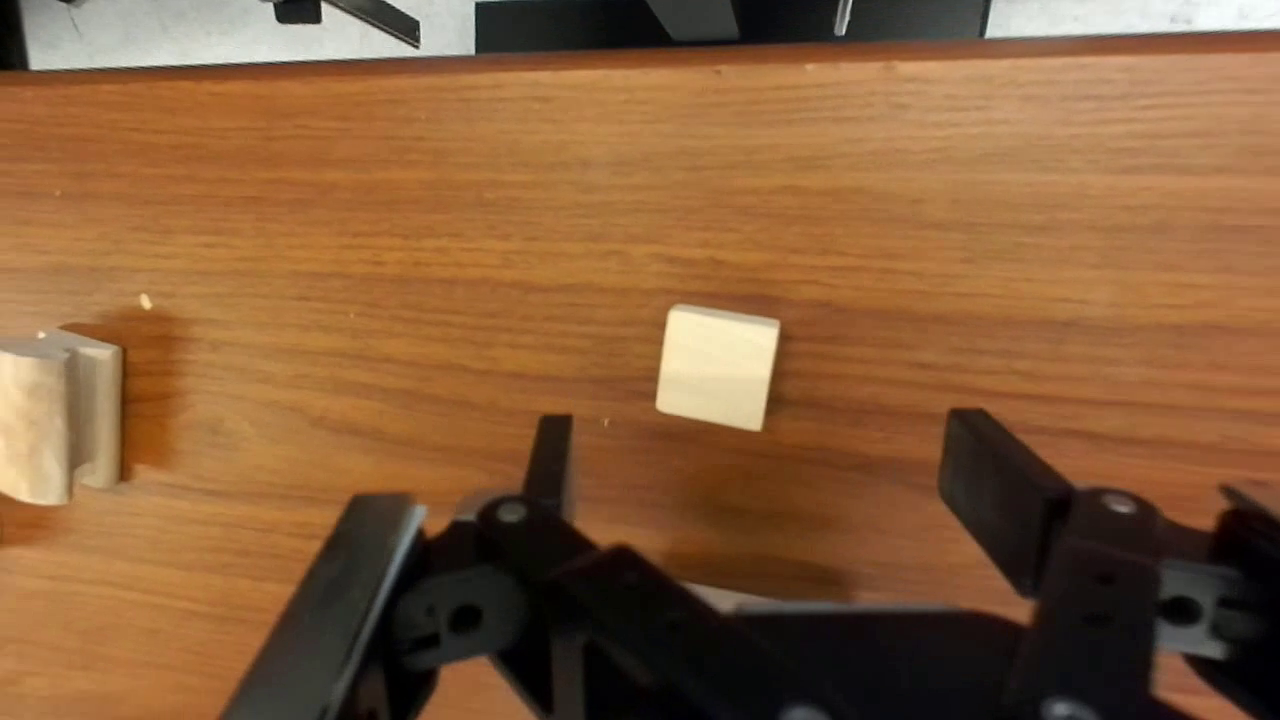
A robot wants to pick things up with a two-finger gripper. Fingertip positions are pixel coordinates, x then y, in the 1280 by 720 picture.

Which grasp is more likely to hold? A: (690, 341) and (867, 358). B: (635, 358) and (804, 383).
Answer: B

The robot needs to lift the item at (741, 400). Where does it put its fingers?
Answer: [[631, 351], [810, 376]]

